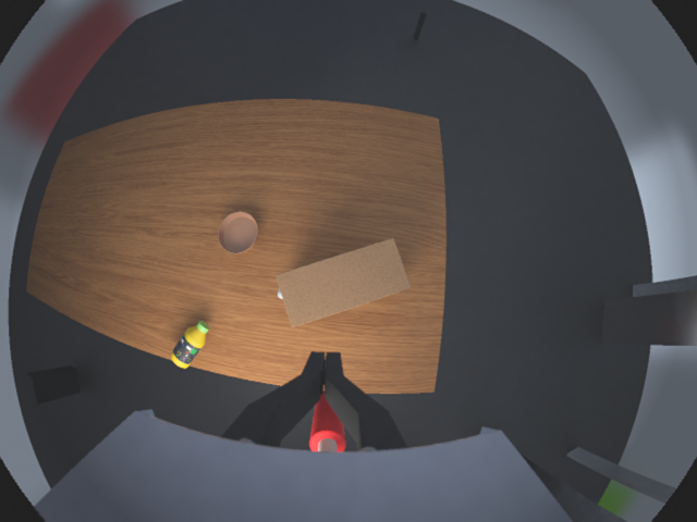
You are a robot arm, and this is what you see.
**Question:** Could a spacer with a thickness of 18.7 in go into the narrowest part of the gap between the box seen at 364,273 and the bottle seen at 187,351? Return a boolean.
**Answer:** False

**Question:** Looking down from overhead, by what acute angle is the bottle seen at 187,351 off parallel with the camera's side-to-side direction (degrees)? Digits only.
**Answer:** 50

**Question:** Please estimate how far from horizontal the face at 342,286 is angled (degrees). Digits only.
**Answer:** 0

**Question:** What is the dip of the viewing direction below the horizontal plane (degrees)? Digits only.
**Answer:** 80

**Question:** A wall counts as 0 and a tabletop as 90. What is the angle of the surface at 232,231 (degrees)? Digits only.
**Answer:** 89

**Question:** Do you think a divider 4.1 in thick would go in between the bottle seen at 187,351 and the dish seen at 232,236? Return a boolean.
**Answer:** True

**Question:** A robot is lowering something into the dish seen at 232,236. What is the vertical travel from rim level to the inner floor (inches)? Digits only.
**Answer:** 0.8

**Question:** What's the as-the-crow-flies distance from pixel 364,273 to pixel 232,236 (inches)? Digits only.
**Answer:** 13.9

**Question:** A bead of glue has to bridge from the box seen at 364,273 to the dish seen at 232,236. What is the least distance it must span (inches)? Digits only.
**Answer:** 4.7

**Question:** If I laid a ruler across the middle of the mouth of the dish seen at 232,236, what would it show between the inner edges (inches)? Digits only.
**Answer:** 4.1

